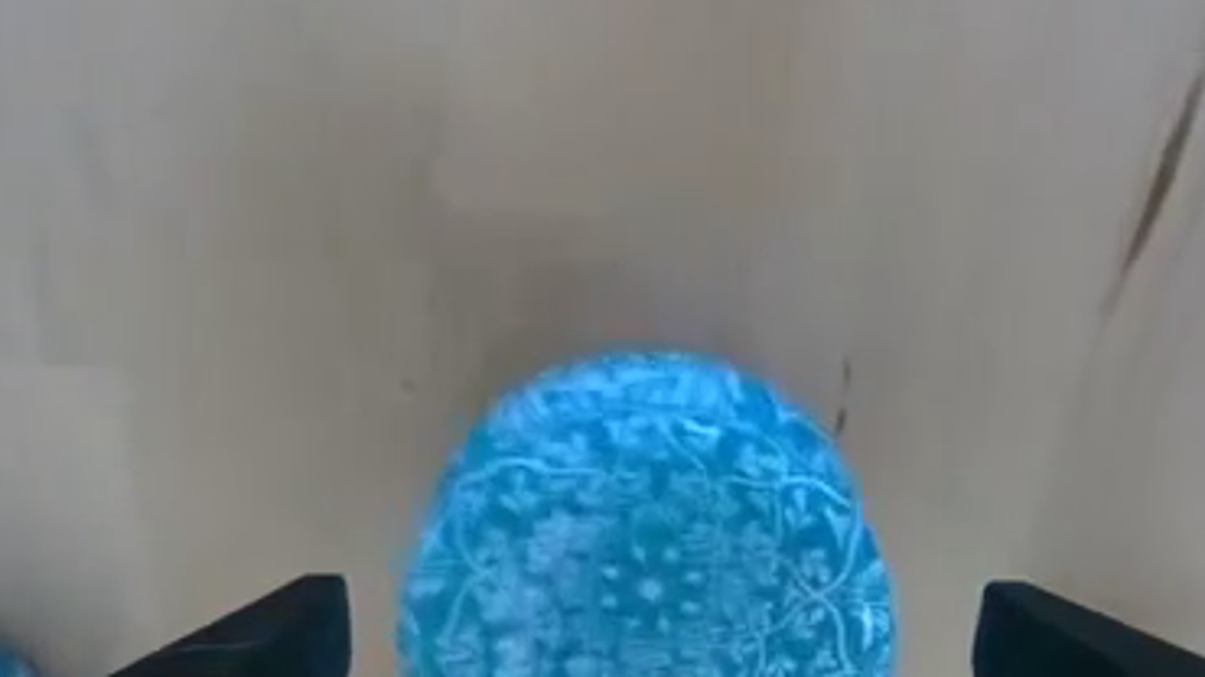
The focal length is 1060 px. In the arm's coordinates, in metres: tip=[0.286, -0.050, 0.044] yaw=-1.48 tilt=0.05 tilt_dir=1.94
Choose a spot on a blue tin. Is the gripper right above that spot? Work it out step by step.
Blue tin: at (649, 590)
Going straight down, the gripper lands at: (657, 623)
Offset right in the image ≈ -0.001 m
Offset up in the image ≈ 0.004 m
Image right, in the arm's axes = (cos(yaw), sin(yaw)) = (cos(-1.48), sin(-1.48)) = (0.091, -0.996)
Image up, in the arm's axes = (-sin(yaw), cos(yaw)) = (0.996, 0.091)
Move = offset right × image right + offset up × image up = -0.001 × (0.091, -0.996) + 0.004 × (0.996, 0.091) = (0.004, 0.001) m
Goal = tip + move = (0.286, -0.050) + (0.004, 0.001) = (0.290, -0.049) m
Length of the move = √(0.004² + 0.001²) = 0.004 m
Lined up (within 0.02 m)? 0.004 < 0.02, so yes
